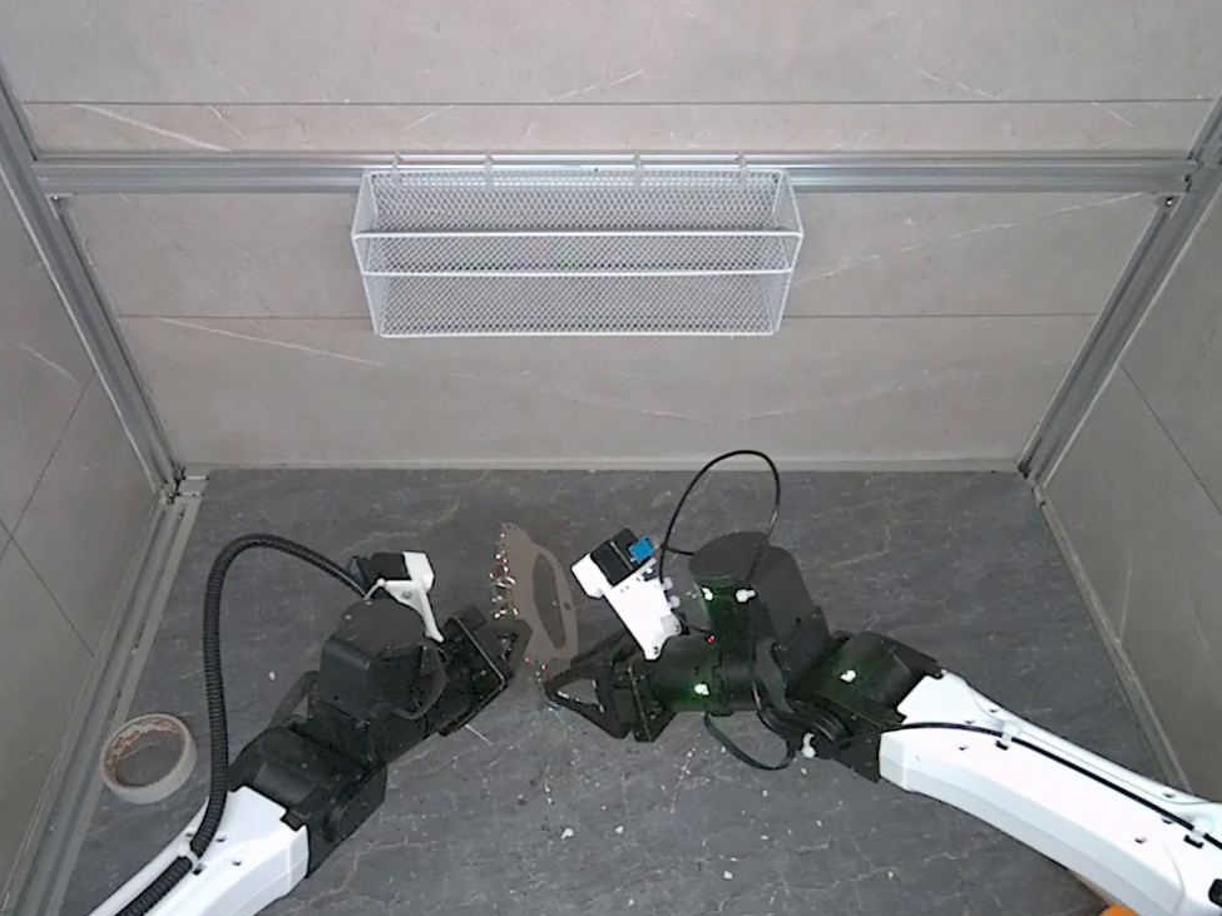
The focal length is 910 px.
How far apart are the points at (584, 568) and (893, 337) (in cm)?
63.0
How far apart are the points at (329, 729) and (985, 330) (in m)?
0.92
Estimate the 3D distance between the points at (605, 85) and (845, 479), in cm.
59.9
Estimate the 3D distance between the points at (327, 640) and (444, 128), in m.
0.58
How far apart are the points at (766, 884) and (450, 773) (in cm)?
33.4
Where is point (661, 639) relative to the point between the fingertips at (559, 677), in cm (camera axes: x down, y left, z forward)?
-3.8, -7.6, -6.9
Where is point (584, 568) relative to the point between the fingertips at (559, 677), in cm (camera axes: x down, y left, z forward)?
-9.1, -1.9, -6.9
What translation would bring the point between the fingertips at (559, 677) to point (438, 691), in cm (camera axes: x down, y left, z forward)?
-0.8, 8.2, -12.5
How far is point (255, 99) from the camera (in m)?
0.89
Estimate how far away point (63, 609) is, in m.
1.03
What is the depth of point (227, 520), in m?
1.18
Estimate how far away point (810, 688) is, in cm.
57.1
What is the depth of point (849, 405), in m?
1.19
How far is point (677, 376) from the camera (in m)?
1.16
